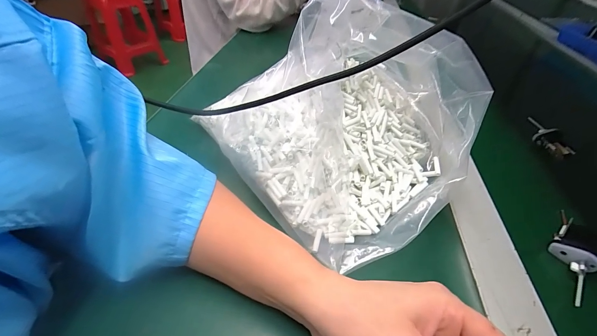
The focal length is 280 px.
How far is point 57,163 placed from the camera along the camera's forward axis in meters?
0.16

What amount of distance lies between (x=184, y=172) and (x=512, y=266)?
11.79 inches

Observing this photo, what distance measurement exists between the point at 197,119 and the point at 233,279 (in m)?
0.25

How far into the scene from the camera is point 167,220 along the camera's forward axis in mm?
207

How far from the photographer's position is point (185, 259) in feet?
0.72

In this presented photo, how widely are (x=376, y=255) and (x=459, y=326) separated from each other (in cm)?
8.6

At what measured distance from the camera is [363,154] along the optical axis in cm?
30.4

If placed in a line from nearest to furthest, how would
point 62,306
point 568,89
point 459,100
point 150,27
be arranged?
point 62,306 → point 459,100 → point 568,89 → point 150,27

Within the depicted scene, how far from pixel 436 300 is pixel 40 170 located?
0.23 m

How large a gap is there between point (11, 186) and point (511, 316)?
13.57 inches

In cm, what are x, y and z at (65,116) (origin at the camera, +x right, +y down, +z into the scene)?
(-13.5, -3.0, 16.4)

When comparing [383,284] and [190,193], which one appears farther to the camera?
[190,193]

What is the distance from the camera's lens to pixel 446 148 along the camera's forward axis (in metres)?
0.29

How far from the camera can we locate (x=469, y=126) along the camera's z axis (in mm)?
286

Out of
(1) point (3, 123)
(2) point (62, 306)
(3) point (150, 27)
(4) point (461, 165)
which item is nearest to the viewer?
(1) point (3, 123)

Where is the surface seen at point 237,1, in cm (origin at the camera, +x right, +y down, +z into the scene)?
(-14.7, -40.2, 68.4)

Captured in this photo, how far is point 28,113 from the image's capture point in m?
0.15

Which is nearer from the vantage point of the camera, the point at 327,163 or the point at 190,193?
the point at 190,193

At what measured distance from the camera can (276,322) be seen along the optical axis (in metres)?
0.24

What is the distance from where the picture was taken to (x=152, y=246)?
0.21 meters

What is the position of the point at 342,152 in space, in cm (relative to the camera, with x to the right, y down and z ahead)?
(4.7, -1.6, 30.4)

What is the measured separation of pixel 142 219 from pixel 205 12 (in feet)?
2.53

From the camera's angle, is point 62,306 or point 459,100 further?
point 459,100
